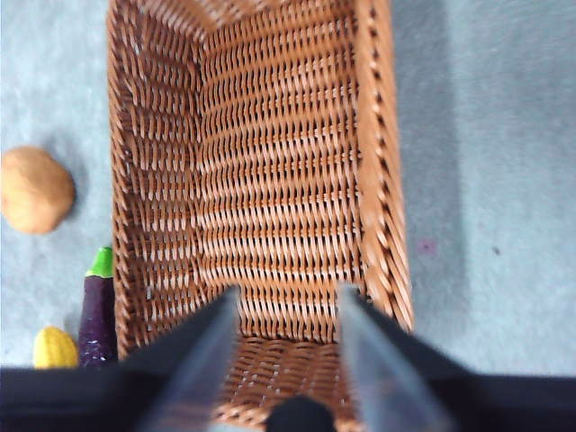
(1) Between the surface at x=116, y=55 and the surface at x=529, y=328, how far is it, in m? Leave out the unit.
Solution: 0.29
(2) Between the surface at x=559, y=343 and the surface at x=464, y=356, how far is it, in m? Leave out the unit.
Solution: 0.05
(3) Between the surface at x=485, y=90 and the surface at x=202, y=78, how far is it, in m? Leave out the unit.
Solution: 0.19
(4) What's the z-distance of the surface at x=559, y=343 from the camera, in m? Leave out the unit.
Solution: 0.21
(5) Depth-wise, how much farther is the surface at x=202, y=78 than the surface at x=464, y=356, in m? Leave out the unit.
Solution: 0.07
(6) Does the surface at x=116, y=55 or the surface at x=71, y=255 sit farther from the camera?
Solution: surface at x=71, y=255
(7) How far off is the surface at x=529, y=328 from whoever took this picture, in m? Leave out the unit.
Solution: 0.22
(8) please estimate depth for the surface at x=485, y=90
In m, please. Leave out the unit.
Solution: 0.23
